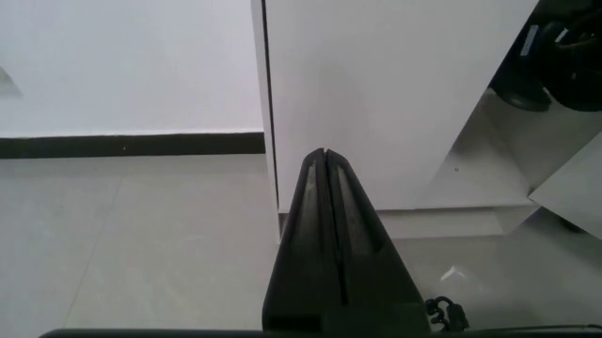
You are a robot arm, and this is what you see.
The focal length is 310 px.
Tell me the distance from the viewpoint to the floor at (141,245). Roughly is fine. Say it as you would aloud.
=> sixty-eight centimetres
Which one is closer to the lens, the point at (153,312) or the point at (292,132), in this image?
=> the point at (292,132)
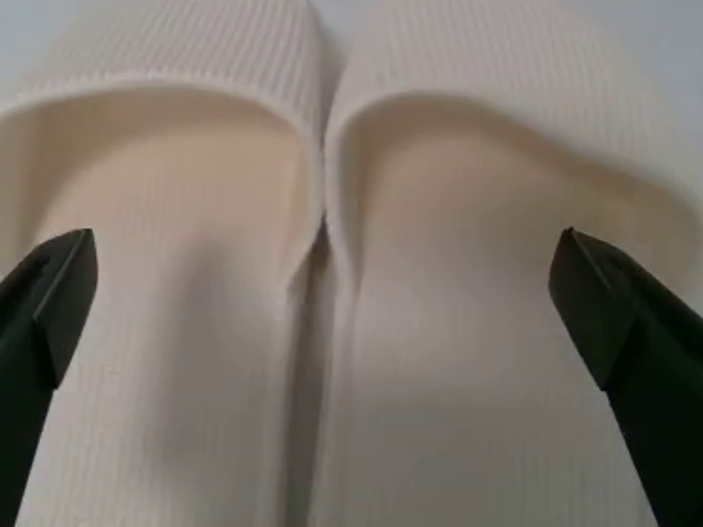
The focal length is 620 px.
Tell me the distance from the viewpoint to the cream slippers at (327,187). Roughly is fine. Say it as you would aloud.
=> sixteen centimetres
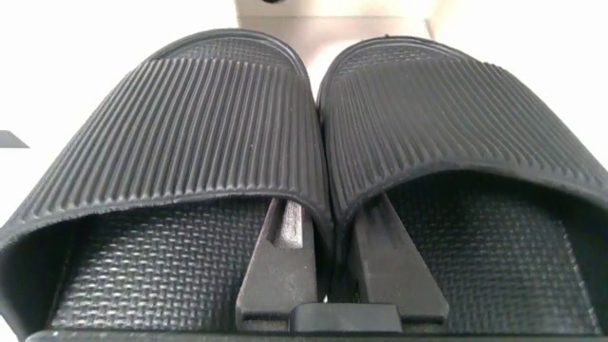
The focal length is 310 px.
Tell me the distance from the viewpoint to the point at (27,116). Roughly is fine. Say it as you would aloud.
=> thirty-four centimetres
